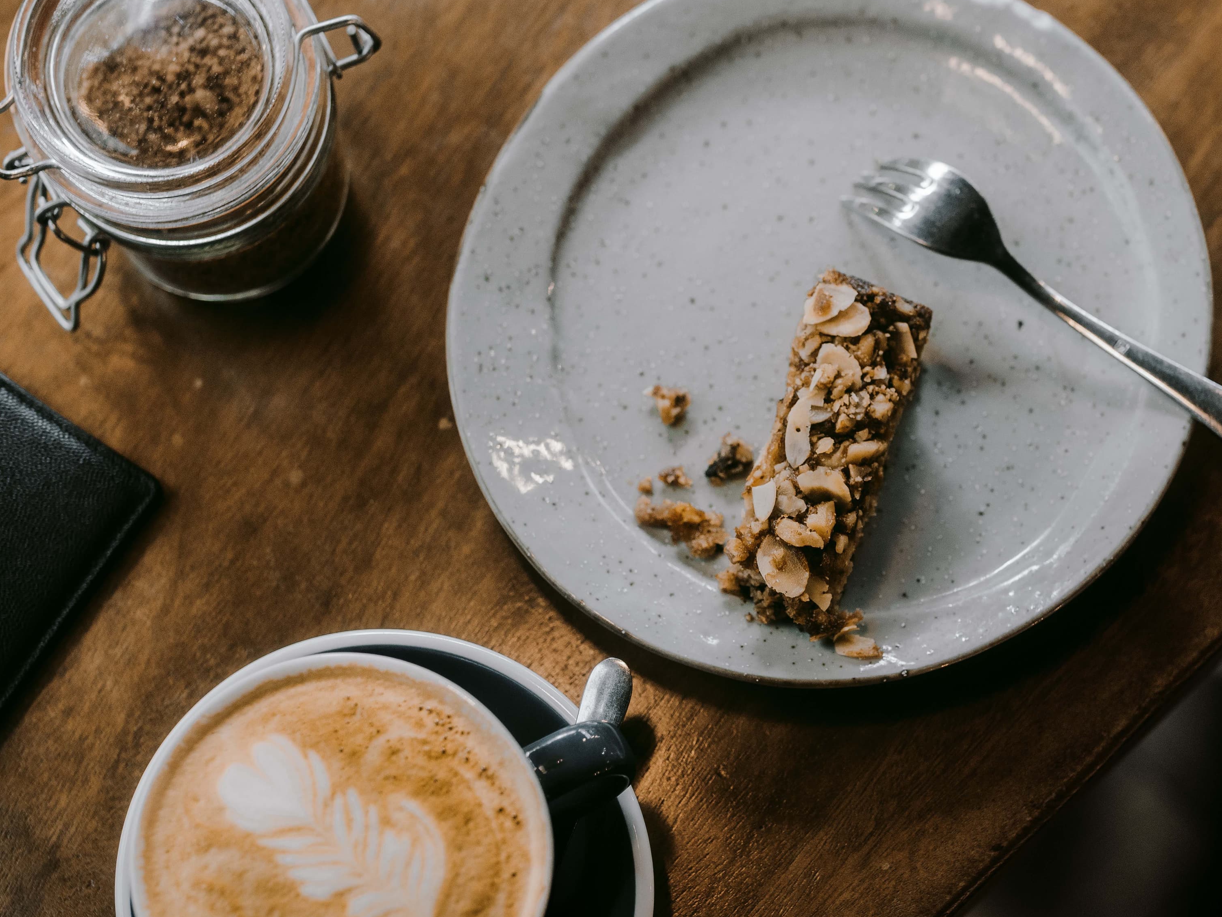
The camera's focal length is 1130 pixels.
[request] Which is the closer of the two, the cappuccino cup at x=352, y=854 or the fork handle at x=1167, y=377?
A: the fork handle
B: the cappuccino cup
[reply] B
[request] Please report the distance between the lens and the cake slice at x=827, y=456.
A: 8.4 in
B: 11.8 in
C: 16.5 in
[reply] B
[request] Say how far the fork handle at x=1167, y=377 is from the cake slice at x=827, y=456.
A: 3.7 in
B: 2.1 in
[reply] A
[request] Tell me the distance from the camera to point x=1063, y=550.
A: 12.0 in
B: 7.6 in
[reply] A
[request] Is it the case that point x=986, y=1 is closer to the camera than point x=268, y=757?
A: Yes
B: No
[reply] B
